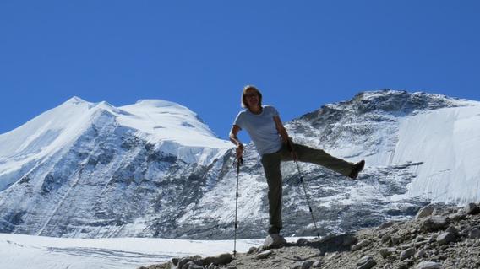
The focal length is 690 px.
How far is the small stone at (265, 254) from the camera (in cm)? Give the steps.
Edges: (255, 256), (273, 253)
Physical span ≈ 28.3 cm
Apparent span = sqrt((273 - 255)^2 + (256 - 253)^2) = 18 px
Depth = focal length * physical span / apparent span = 690 * 28.3 / 18 = 1084.8 cm
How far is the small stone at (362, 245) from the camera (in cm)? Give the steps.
Edges: (351, 250), (369, 240)
Physical span ≈ 29.3 cm
Apparent span = sqrt((369 - 351)^2 + (250 - 240)^2) = 21 px
Depth = focal length * physical span / apparent span = 690 * 29.3 / 21 = 962.7 cm
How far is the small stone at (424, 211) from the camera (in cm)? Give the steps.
Edges: (415, 215), (434, 208)
Physical span ≈ 32.4 cm
Apparent span = sqrt((434 - 415)^2 + (215 - 208)^2) = 20 px
Depth = focal length * physical span / apparent span = 690 * 32.4 / 20 = 1117.8 cm
